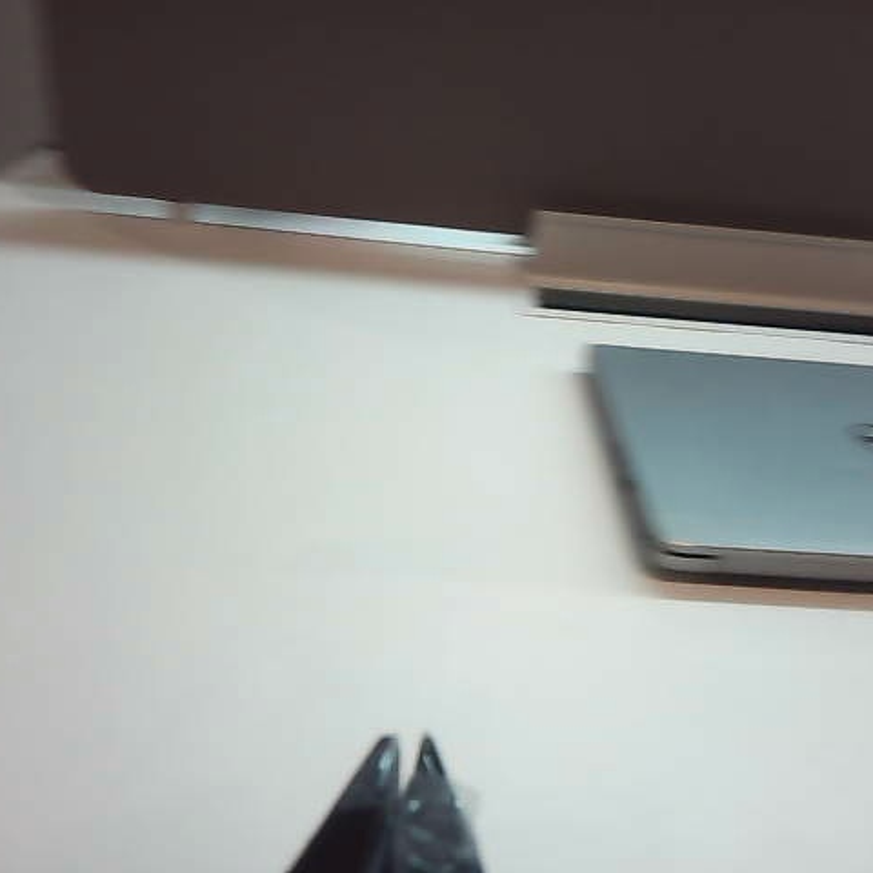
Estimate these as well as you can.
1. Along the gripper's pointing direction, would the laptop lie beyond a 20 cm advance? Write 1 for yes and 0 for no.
1
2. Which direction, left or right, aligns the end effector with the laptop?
Right
